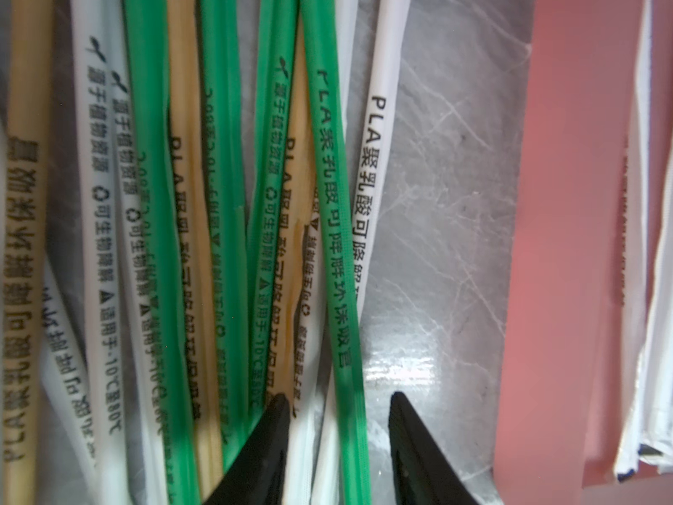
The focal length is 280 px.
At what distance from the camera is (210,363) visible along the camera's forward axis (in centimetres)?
10.2

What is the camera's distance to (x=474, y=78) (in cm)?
10.2

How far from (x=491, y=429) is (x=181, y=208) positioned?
0.498ft

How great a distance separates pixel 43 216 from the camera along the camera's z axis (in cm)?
8.7

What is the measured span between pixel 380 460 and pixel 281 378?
5.8 cm

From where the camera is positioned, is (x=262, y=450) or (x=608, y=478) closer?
(x=262, y=450)

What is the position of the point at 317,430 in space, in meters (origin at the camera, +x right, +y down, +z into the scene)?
(-0.008, 0.068, 0.117)

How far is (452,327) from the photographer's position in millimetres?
116

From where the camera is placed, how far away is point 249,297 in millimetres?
102

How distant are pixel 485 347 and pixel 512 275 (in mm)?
31

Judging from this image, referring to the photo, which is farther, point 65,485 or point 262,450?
point 65,485

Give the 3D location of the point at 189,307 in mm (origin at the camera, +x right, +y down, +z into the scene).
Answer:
(-50, 18, 97)

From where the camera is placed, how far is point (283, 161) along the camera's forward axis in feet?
0.32

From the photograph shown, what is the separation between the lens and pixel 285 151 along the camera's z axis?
0.10 metres

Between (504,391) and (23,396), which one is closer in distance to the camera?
(23,396)

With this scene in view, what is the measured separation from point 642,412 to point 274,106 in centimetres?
19.7

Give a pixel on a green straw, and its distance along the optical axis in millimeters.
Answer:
(334,219), 95 millimeters

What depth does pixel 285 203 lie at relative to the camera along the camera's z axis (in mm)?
99
